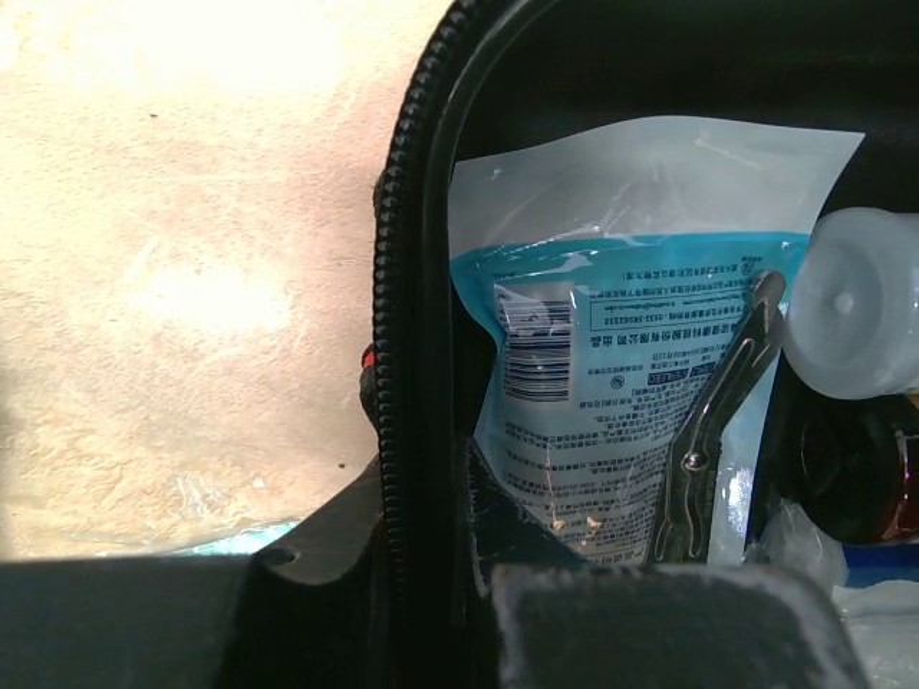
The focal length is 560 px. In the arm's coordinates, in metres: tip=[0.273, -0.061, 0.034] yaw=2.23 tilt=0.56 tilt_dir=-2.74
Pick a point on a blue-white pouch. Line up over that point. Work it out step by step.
Blue-white pouch: at (618, 375)
Where the gripper would land: (437, 441)
Offset right in the image ≈ 0.046 m
Offset up in the image ≈ 0.019 m
Image right, in the arm's axes = (cos(yaw), sin(yaw)) = (cos(2.23), sin(2.23)) = (-0.612, 0.790)
Image up, in the arm's axes = (-sin(yaw), cos(yaw)) = (-0.790, -0.612)
Move = offset right × image right + offset up × image up = 0.046 × (-0.612, 0.790) + 0.019 × (-0.790, -0.612) = (-0.043, 0.025) m
New position = tip + move = (0.273, -0.061) + (-0.043, 0.025) = (0.230, -0.036) m
Length of the move = √((-0.043)² + 0.025²) = 0.050 m
Already lined up (within 0.02 m)? 0.050 ≥ 0.02, so no
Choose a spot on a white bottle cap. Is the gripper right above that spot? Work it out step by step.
White bottle cap: at (859, 323)
Where the gripper would land: (437, 441)
Offset right in the image ≈ 0.109 m
Offset up in the image ≈ 0.032 m
Image right, in the arm's axes = (cos(yaw), sin(yaw)) = (cos(2.23), sin(2.23)) = (-0.612, 0.790)
Image up, in the arm's axes = (-sin(yaw), cos(yaw)) = (-0.790, -0.612)
Move = offset right × image right + offset up × image up = 0.109 × (-0.612, 0.790) + 0.032 × (-0.790, -0.612) = (-0.092, 0.067) m
New position = tip + move = (0.273, -0.061) + (-0.092, 0.067) = (0.181, 0.006) m
Length of the move = √((-0.092)² + 0.067²) = 0.114 m
Lined up (within 0.02 m)? 0.114 ≥ 0.02, so no
